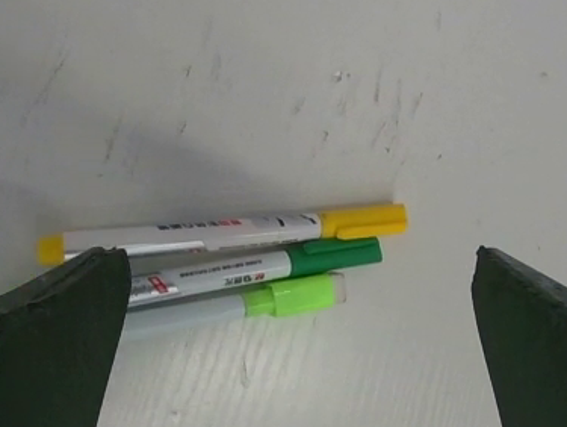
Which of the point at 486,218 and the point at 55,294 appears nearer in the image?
the point at 55,294

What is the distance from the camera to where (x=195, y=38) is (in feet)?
0.707

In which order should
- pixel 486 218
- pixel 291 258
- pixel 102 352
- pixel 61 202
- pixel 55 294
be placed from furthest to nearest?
pixel 486 218 → pixel 291 258 → pixel 61 202 → pixel 102 352 → pixel 55 294

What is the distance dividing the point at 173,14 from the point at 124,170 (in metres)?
0.059

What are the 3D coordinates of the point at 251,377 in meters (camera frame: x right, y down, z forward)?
(-0.012, 0.062, 0.227)

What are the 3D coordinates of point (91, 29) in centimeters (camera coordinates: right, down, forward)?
(-6.5, -6.3, 20.0)

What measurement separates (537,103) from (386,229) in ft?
0.373

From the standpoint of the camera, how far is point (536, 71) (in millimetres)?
286

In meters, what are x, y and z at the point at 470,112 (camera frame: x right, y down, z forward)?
(0.086, -0.046, 0.269)

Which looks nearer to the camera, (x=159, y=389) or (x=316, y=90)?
(x=159, y=389)

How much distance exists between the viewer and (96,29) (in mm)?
201

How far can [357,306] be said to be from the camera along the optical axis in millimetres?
245

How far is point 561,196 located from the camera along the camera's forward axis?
29.3 cm

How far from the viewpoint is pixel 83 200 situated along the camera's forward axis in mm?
200

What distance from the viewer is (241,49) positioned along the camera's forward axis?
22.3cm

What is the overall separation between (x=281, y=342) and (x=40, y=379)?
0.136m

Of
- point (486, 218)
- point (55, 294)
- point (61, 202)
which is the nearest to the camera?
point (55, 294)

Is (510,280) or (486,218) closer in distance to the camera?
(510,280)

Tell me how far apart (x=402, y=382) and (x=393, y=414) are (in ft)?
0.045

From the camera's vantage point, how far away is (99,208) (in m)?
0.203

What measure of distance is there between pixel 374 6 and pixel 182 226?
123 millimetres

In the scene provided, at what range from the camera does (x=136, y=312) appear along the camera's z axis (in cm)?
20.9

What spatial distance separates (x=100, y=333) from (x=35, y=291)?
0.084ft
